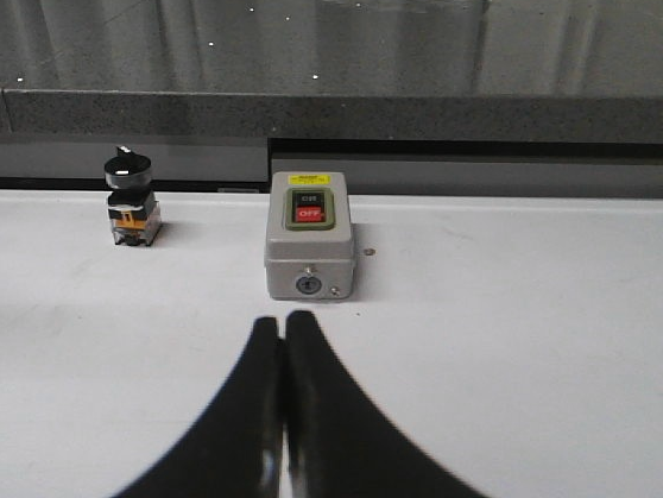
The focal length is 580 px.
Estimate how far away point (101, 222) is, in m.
0.49
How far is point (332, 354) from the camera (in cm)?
9.3
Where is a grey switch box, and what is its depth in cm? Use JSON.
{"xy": [310, 237], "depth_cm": 37.4}
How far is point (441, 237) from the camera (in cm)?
46.2
